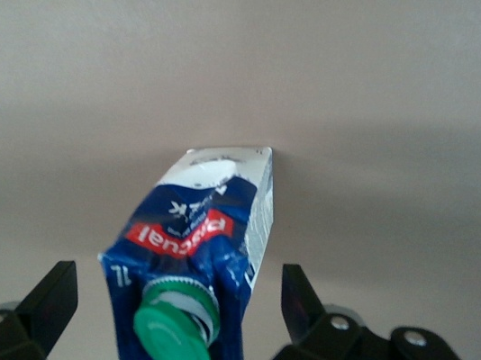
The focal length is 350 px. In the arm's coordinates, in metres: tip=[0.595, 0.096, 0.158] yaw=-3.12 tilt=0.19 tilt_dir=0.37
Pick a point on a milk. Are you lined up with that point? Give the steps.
Milk: at (199, 234)
Where the gripper would land: (182, 272)
Offset right in the image: about 0.009 m
Offset up in the image: about 0.023 m
Image right, in the arm's axes = (cos(yaw), sin(yaw)) = (cos(-3.12), sin(-3.12)) = (-1.000, -0.022)
Image up, in the arm's axes = (-sin(yaw), cos(yaw)) = (0.022, -1.000)
Move = offset right * image right + offset up * image up = 0.009 * (-1.000, -0.022) + 0.023 * (0.022, -1.000) = (-0.008, -0.023) m
Goal = tip + move = (0.595, 0.096) + (-0.008, -0.023) = (0.587, 0.073) m
Distance to move = sqrt((-0.008)^2 + (-0.023)^2) = 0.024 m
Lined up (within 0.02 m)? 0.024 >= 0.02, so no
